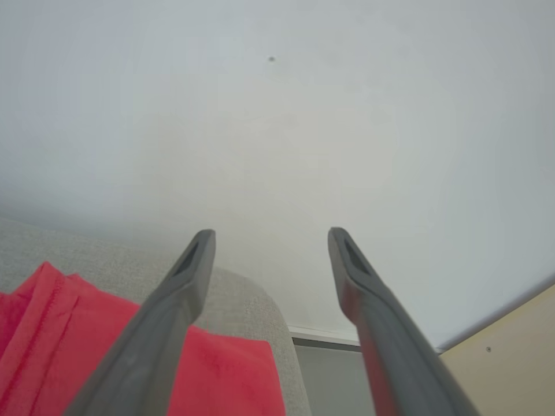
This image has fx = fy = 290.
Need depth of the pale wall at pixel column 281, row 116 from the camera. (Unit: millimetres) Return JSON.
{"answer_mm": 337}
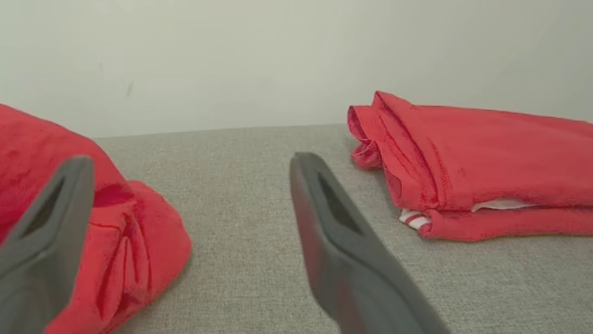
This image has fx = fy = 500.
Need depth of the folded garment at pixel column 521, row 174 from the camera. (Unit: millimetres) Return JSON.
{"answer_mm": 343}
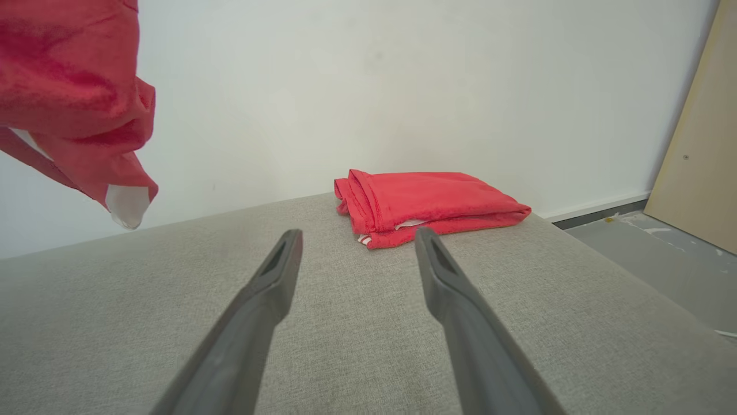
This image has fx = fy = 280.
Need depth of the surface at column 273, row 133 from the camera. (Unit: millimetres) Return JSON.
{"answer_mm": 564}
